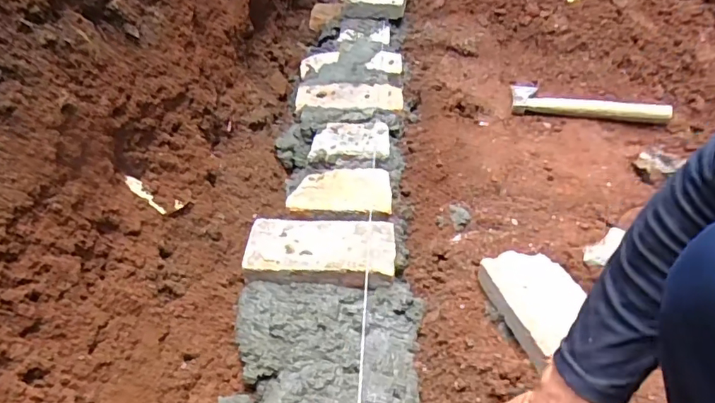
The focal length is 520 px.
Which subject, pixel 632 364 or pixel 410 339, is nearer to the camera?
pixel 632 364

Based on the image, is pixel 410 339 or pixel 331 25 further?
pixel 331 25

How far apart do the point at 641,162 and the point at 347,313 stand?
0.668 metres

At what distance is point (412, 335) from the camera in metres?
0.731

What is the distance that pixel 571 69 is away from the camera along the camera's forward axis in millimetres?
1221

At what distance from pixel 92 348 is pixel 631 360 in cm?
53.5

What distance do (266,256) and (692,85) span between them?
1.076 m

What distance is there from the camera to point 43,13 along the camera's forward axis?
0.588 metres

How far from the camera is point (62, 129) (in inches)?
23.21

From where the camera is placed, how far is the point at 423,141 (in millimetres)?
1028

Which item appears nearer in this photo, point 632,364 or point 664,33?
point 632,364

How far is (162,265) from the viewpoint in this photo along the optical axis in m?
0.688

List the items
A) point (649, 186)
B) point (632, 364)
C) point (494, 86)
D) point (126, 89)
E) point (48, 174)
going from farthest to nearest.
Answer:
point (494, 86)
point (649, 186)
point (126, 89)
point (48, 174)
point (632, 364)

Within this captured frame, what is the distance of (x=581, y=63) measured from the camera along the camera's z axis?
4.018 ft

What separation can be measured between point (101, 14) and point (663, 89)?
45.78 inches

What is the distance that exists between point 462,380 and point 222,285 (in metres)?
0.358

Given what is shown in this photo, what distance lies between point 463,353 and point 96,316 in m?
0.445

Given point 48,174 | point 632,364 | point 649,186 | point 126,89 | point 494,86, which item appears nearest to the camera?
point 632,364

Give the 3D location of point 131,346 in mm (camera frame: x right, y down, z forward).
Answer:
(-267, 172, 621)

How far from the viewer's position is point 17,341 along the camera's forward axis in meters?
0.513

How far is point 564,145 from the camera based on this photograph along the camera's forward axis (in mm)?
1081

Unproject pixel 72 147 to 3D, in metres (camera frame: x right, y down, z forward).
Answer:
(-0.328, -0.062, 0.605)

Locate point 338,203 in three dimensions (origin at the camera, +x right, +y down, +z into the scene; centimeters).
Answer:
(-3.2, 0.3, 85.3)
